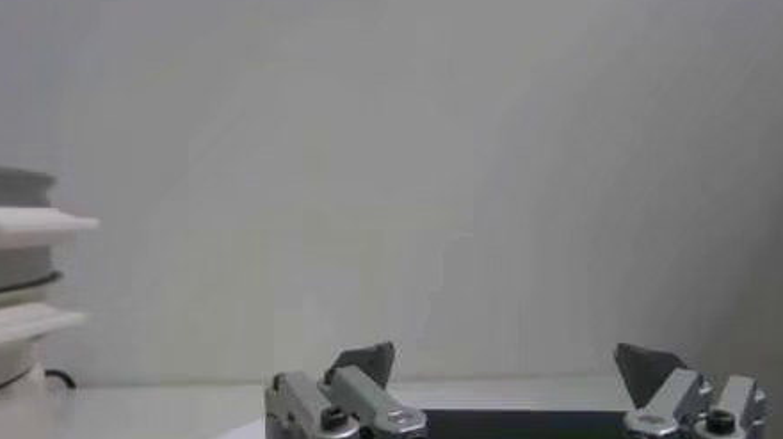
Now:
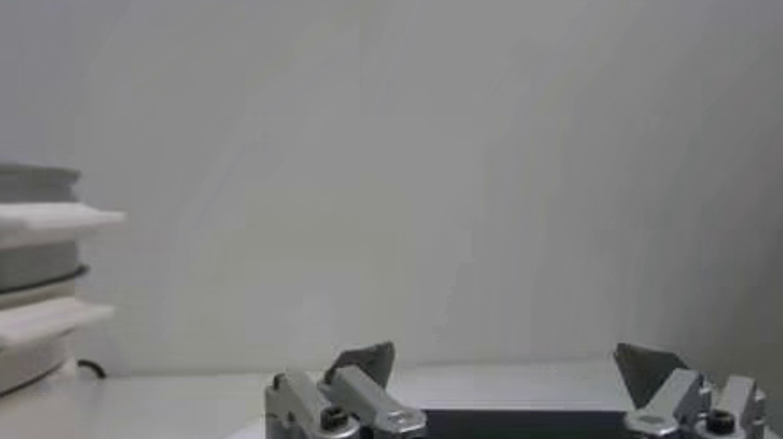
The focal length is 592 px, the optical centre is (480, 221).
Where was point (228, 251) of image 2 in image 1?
[206, 260]
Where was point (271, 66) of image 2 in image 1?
[255, 77]
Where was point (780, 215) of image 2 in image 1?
[755, 238]
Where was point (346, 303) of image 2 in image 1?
[323, 315]
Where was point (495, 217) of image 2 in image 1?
[475, 233]
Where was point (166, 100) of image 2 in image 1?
[148, 107]
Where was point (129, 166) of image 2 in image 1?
[107, 172]
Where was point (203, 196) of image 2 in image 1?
[182, 204]
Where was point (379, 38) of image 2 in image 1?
[365, 52]
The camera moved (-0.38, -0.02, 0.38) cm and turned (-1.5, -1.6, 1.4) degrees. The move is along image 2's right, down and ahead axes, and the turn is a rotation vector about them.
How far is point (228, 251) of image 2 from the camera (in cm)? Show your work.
In image 1: (206, 260)
Lens distortion: small
With the camera's turn undone = (206, 260) rotated by (1.5, 1.6, -1.4) degrees = (227, 250)
Parallax in x = 227 − 228 = -1 px, too small to triangulate
Estimated depth ≈ 67.4 cm
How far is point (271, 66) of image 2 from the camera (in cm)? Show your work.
In image 1: (255, 77)
Lens distortion: small
With the camera's turn undone = (255, 77) rotated by (1.5, 1.6, -1.4) degrees = (269, 67)
Parallax in x = 269 − 271 = -2 px, too small to triangulate
Estimated depth ≈ 66.6 cm
